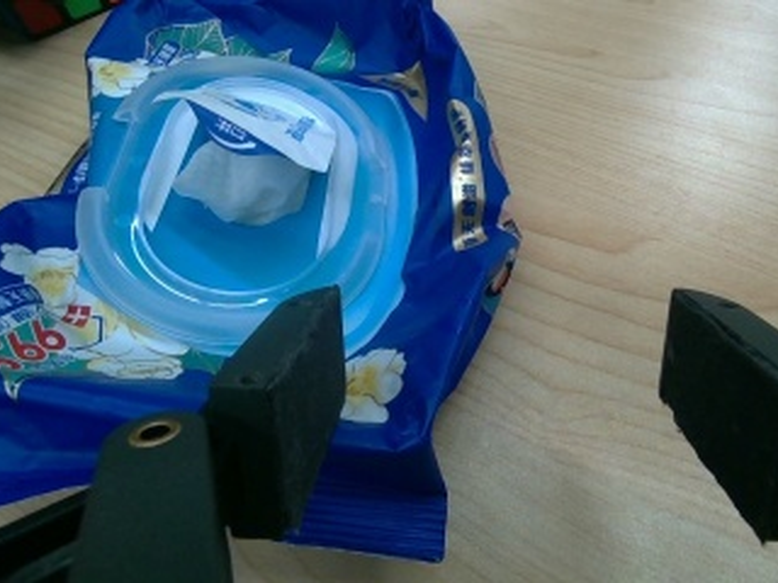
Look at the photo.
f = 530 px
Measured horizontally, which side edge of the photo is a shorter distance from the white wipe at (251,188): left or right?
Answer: left
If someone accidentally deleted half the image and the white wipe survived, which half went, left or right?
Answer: right
